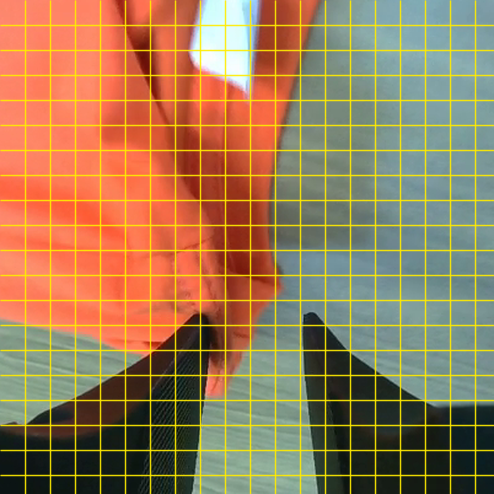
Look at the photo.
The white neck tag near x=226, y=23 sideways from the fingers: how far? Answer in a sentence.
The off-center distance of the white neck tag near x=226, y=23 from the gripper centerline is 0.7 cm left.

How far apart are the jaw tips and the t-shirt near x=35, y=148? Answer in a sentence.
Measured from the fingertips, the t-shirt near x=35, y=148 is 9.5 cm away.

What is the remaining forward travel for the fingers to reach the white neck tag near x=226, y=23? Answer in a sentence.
Counting only the direction the gripper points, the white neck tag near x=226, y=23 is ahead of the jaw tips by 5.1 cm.

